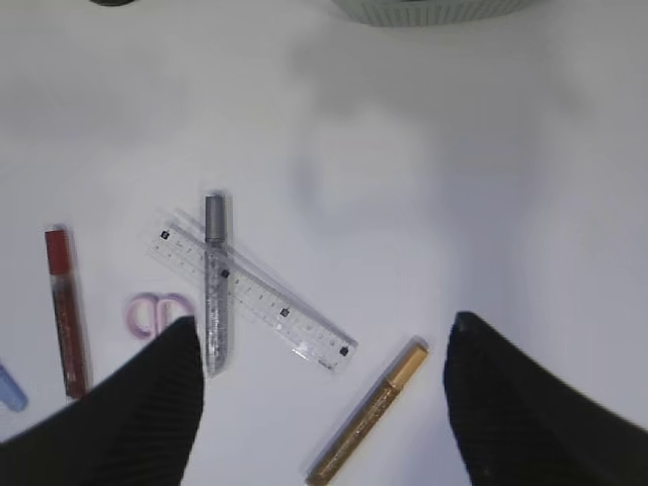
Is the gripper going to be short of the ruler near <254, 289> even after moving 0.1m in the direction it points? yep
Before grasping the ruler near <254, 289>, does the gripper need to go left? yep
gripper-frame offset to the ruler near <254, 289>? 0.044m to the left, 0.115m down, 0.204m forward
